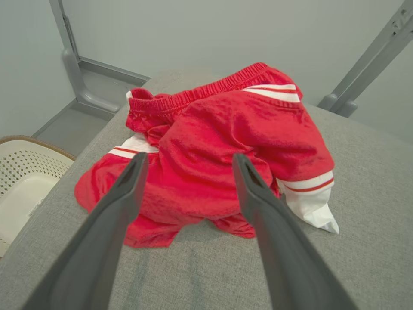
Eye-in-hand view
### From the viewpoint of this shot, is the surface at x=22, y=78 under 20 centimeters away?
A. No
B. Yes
A.

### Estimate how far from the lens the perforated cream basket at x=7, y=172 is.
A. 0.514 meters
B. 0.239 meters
A.

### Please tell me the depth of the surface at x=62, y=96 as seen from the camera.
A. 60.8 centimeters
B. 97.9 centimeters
A.

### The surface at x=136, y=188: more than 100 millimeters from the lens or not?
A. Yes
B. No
B.

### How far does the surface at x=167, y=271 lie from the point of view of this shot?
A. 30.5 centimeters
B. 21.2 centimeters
B.

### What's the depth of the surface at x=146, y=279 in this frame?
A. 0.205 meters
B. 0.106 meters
A.

